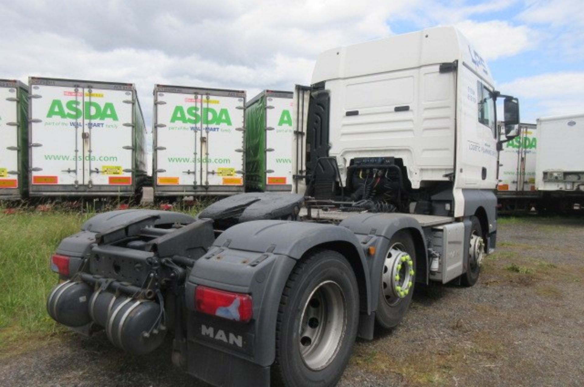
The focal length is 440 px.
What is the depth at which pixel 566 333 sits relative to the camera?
422 cm

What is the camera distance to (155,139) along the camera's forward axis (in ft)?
37.0

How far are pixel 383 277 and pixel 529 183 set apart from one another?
15.9 metres

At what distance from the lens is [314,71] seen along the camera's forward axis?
6.36 metres

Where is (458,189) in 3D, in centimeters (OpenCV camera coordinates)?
(201, -5, 529)

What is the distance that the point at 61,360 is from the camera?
3395mm

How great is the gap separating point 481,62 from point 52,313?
5.97 metres

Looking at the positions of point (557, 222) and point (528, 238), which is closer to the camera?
point (528, 238)

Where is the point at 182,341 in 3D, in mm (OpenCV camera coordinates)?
(-673, 910, 2688)

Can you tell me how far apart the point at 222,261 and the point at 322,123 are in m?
4.06

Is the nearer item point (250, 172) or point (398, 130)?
point (398, 130)

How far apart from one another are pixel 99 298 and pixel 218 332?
2.96ft

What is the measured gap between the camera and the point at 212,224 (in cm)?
328

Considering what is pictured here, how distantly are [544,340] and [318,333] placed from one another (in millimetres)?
2356

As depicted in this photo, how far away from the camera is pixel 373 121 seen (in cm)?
581

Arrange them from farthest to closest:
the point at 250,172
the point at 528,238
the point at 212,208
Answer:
1. the point at 250,172
2. the point at 528,238
3. the point at 212,208

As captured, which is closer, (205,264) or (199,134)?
(205,264)

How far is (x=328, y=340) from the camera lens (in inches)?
120

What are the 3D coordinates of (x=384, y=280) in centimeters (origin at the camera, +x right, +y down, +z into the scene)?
(81, 76, 381)

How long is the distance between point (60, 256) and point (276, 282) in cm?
201

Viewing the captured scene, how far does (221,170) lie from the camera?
474 inches

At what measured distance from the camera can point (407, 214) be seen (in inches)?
220

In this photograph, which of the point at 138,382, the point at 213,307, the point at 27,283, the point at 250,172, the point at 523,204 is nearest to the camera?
the point at 213,307
